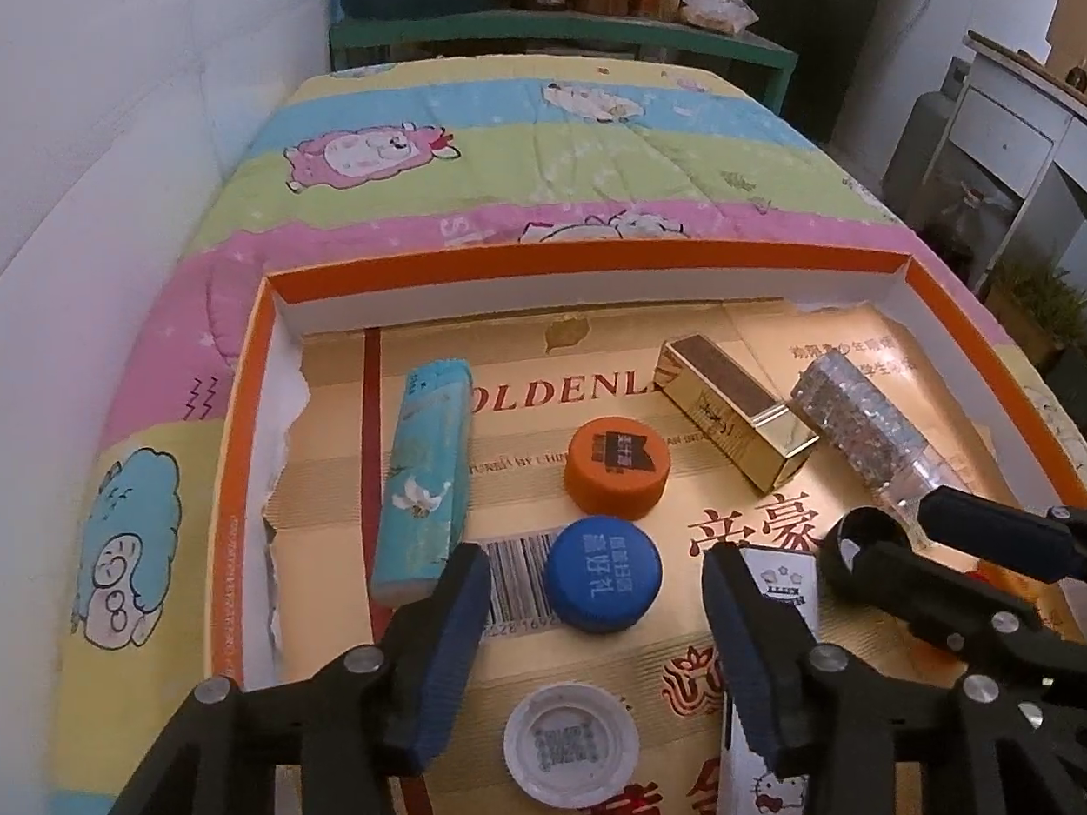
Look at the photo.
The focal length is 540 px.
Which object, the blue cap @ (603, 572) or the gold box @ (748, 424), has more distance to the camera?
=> From the camera's viewpoint, the farther of the blue cap @ (603, 572) and the gold box @ (748, 424) is the gold box.
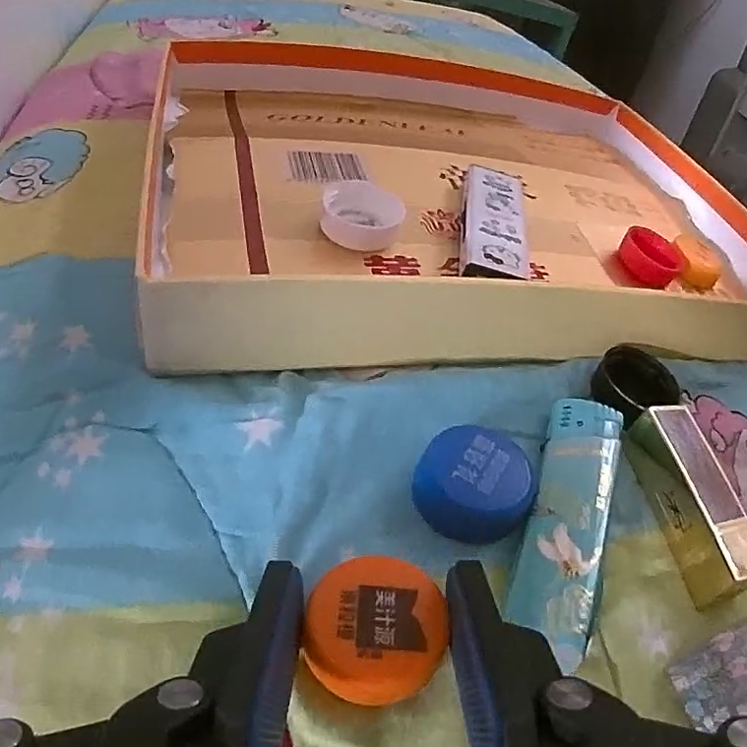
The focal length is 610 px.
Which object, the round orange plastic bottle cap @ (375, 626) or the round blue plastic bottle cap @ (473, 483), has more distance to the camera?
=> From the camera's viewpoint, the farther of the round orange plastic bottle cap @ (375, 626) and the round blue plastic bottle cap @ (473, 483) is the round blue plastic bottle cap.
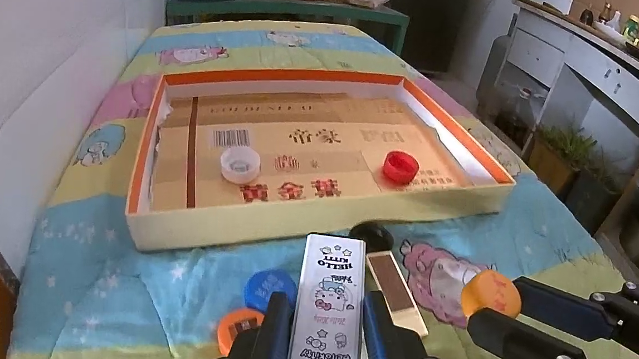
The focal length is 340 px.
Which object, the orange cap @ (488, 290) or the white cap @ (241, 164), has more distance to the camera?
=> From the camera's viewpoint, the farther of the orange cap @ (488, 290) and the white cap @ (241, 164) is the white cap.
